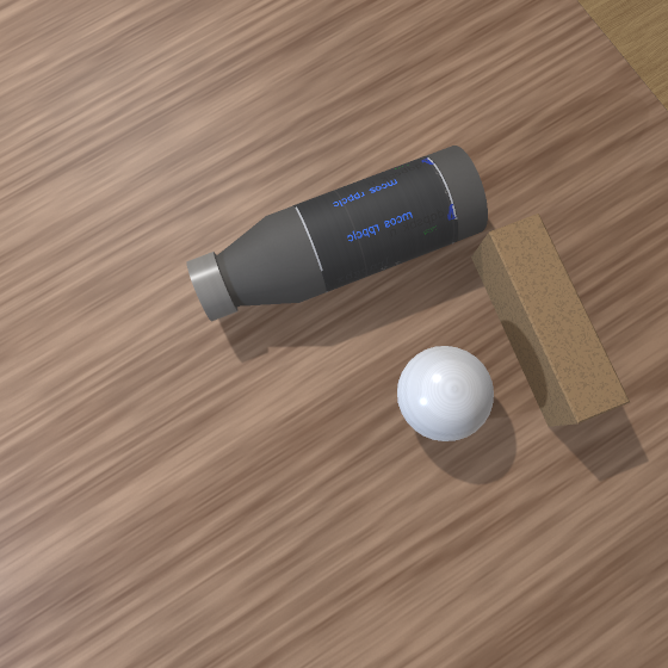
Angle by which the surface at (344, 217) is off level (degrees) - 2°
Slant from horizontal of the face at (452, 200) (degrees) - 25°
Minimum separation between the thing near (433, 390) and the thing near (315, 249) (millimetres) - 43 mm
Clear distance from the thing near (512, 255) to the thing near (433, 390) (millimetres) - 23 mm
